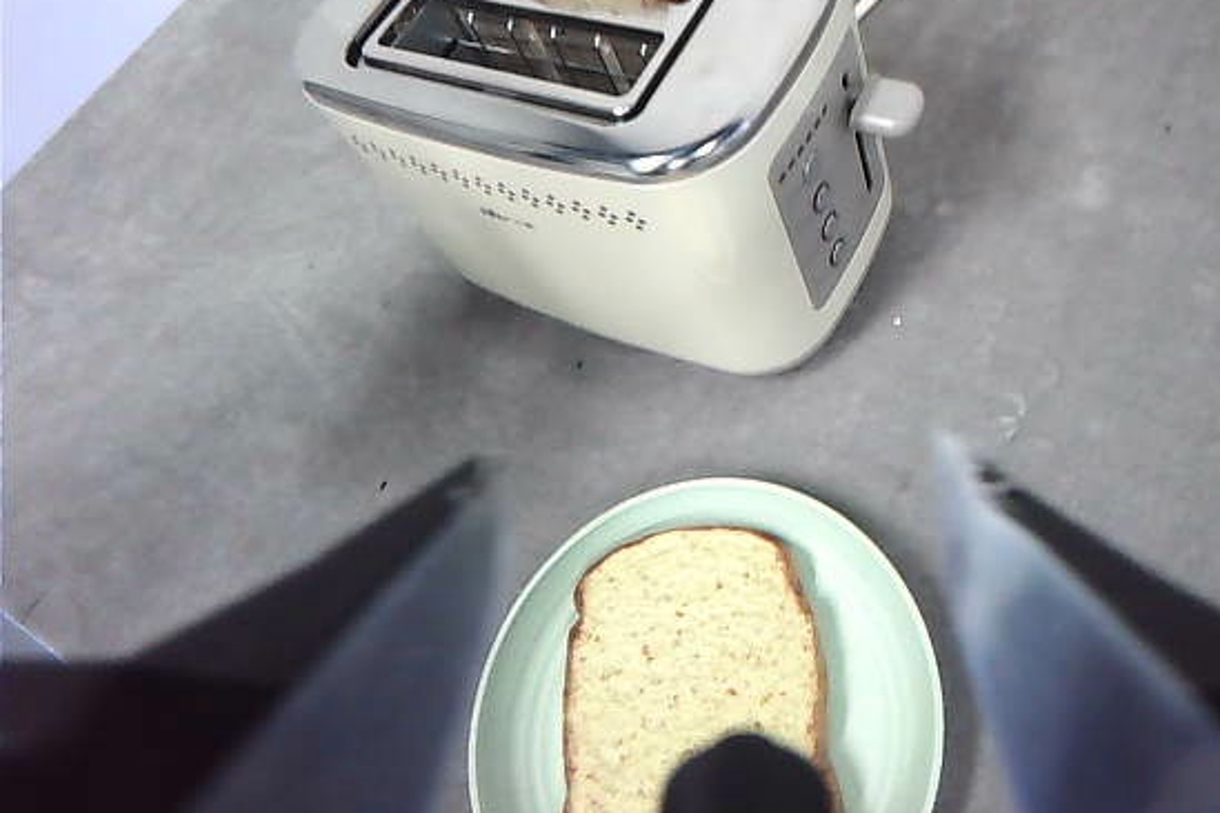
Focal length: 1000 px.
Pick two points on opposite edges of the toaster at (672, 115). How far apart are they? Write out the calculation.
Physical span ≈ 29.1 cm
Opposite edges: (321, 7), (890, 182)
Apparent span = √((890 − 321)² + (182 − 7)²) = 595 px
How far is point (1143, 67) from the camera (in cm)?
56.8
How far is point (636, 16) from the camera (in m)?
0.43
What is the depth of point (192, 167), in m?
0.74
